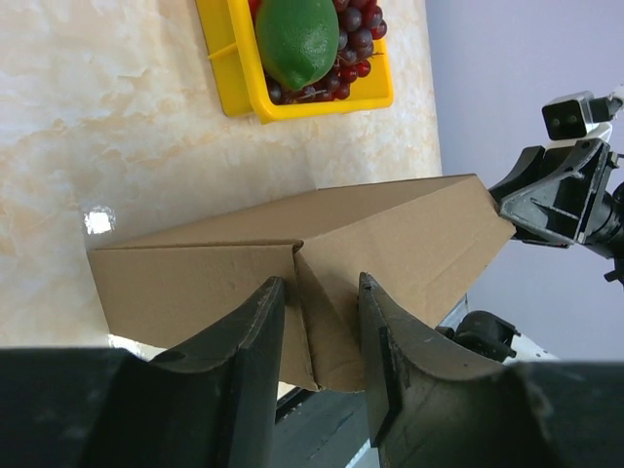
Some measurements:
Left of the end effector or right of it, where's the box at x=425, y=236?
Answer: right
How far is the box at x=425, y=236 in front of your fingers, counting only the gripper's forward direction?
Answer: about 5.3 centimeters
